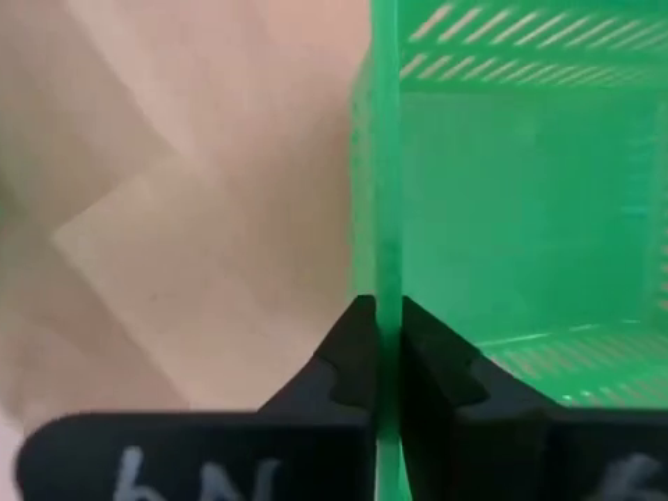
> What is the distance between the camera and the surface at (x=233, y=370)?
about 15.3 cm
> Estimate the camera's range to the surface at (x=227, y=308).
about 15.1 cm
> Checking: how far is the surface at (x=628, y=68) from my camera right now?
about 15.0 cm
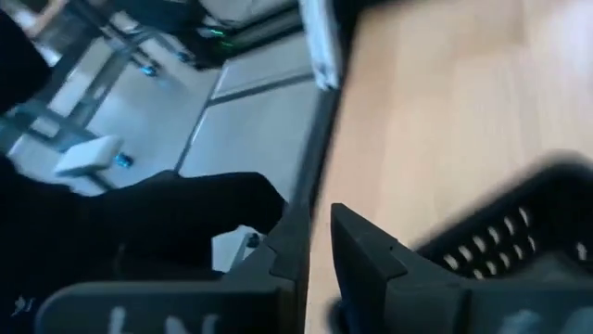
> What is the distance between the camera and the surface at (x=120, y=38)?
about 294.2 cm
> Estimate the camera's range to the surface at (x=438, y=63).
about 23.4 cm
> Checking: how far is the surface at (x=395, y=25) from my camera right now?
about 28.4 cm
